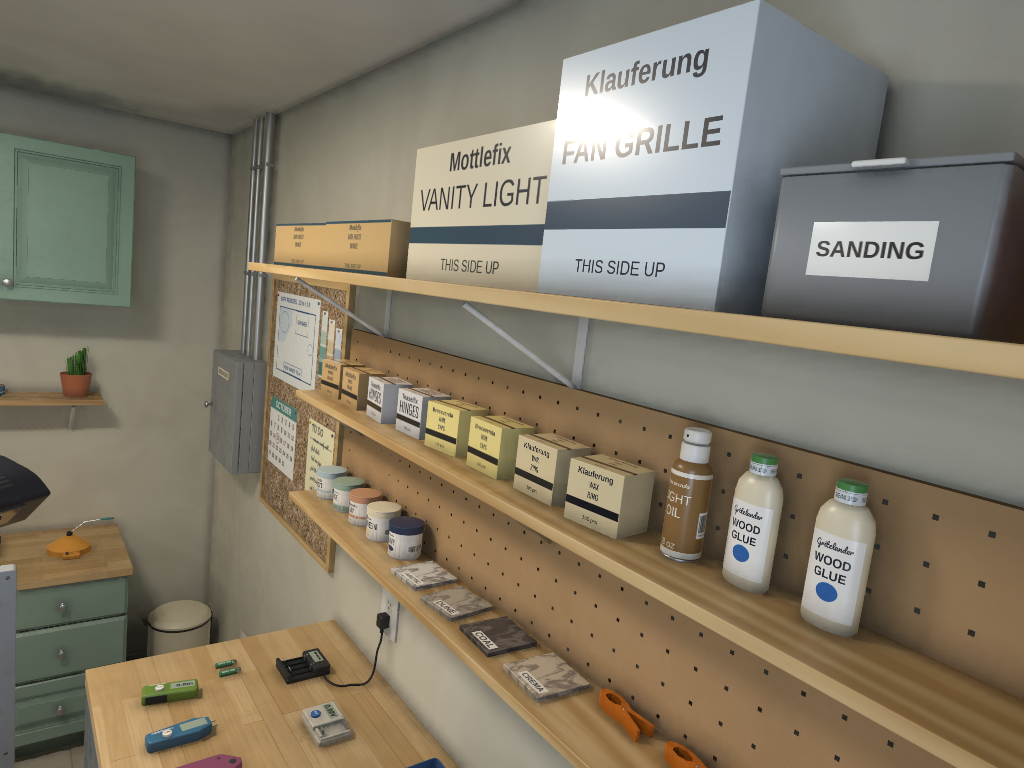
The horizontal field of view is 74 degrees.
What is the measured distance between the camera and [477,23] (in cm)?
141.1

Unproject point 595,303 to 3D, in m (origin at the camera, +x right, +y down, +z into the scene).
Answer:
(0.083, -0.080, 0.682)

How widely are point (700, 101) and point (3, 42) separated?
7.230ft

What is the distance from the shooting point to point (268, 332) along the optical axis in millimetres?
2536

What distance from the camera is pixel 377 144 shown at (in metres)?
1.79

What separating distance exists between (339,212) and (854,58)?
5.149 ft

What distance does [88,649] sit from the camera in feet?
8.33

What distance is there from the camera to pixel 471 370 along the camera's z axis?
4.552ft

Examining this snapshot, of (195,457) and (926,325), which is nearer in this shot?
(926,325)

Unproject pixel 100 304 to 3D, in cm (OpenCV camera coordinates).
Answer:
(-153.0, -29.6, 254.1)

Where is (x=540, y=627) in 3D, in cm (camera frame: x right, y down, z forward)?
(5.0, 42.8, 120.0)

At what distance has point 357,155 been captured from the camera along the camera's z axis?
189.6 centimetres

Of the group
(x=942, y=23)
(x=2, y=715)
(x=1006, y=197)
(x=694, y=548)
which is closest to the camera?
(x=1006, y=197)

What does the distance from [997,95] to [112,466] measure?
10.522ft

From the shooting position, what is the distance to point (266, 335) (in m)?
2.56

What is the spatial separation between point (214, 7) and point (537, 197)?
1.08 m

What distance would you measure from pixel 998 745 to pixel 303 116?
7.647 ft

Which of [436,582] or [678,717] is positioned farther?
[436,582]

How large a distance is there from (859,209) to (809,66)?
0.644ft

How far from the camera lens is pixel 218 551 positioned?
311.0 cm

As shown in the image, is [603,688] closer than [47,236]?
Yes

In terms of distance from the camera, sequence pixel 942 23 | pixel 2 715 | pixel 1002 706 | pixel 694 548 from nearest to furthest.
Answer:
pixel 1002 706, pixel 942 23, pixel 694 548, pixel 2 715

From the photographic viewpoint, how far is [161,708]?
152.0 centimetres
